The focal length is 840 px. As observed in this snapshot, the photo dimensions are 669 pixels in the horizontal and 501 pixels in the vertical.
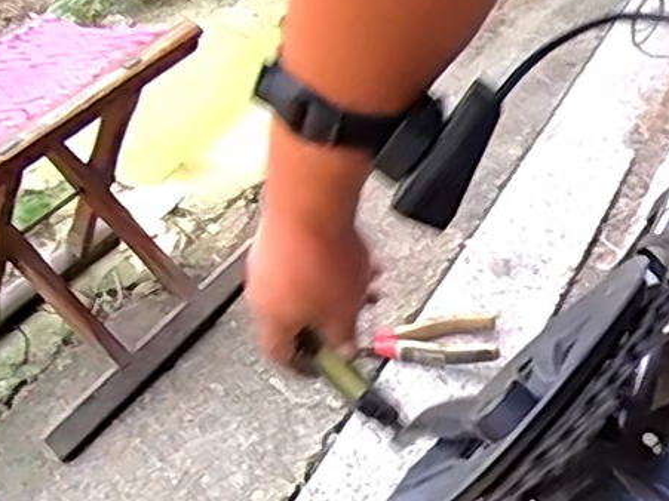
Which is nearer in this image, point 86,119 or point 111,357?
point 86,119

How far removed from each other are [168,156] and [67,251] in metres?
0.437

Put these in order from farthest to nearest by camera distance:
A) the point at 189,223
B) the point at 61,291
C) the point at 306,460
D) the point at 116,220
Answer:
the point at 189,223
the point at 116,220
the point at 61,291
the point at 306,460

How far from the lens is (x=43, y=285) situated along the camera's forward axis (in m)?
0.781

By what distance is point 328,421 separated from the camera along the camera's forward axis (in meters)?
0.752

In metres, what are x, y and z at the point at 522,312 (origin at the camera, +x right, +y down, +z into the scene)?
(0.182, 0.059, 0.823)

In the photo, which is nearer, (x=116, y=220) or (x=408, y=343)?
(x=408, y=343)

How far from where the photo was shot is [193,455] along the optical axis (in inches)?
29.18

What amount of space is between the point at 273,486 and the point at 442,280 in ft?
0.921

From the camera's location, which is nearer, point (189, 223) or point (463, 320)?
point (463, 320)

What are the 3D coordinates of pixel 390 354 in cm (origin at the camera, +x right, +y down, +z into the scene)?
(5.2, 9.7, 78.6)

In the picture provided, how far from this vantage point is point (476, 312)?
2.689ft

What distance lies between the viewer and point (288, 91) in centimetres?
37.3

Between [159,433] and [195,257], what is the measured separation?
28.2cm

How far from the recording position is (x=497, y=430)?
1.183 ft

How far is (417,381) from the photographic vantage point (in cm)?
77.1

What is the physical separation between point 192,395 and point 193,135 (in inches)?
27.31

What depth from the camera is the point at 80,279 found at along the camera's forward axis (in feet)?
3.247

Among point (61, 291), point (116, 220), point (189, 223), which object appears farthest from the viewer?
point (189, 223)

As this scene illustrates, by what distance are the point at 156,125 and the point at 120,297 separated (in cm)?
43.4

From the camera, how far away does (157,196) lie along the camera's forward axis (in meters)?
1.082

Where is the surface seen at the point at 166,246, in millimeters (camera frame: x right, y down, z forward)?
(-209, -5, 1031)

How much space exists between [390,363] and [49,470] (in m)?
0.326
